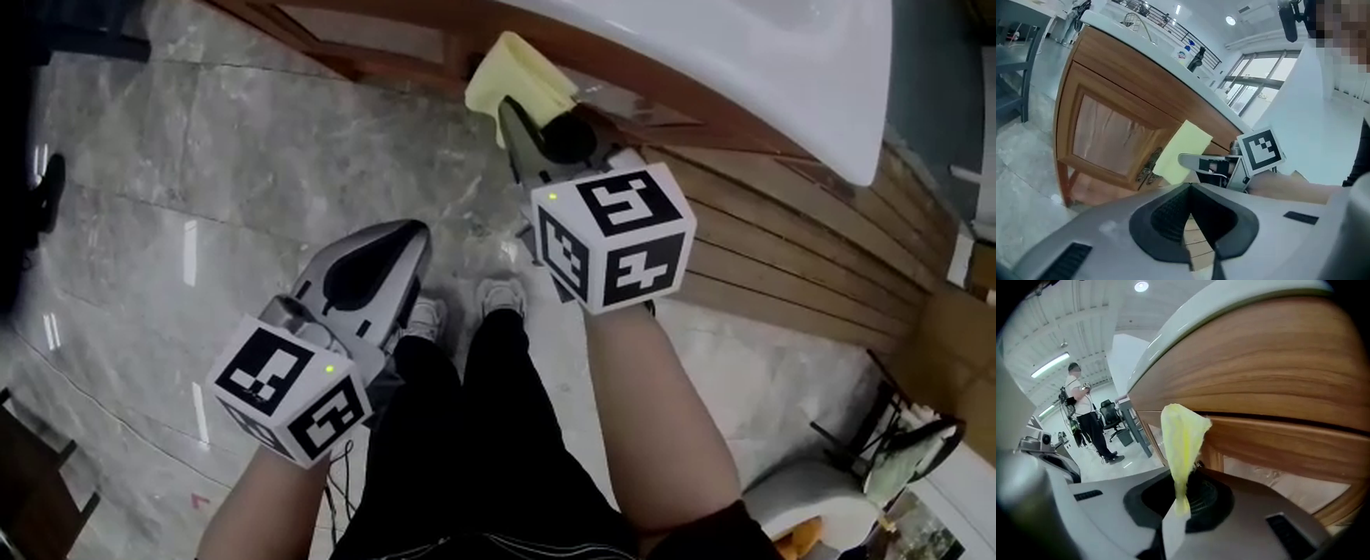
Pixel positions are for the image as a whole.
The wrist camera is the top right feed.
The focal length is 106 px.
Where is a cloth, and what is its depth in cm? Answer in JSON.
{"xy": [1183, 148], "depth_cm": 22.7}
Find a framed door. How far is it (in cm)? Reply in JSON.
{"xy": [1112, 135], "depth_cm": 21.6}
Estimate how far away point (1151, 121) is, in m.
0.220
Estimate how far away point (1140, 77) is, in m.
0.173
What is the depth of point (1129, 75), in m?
0.167
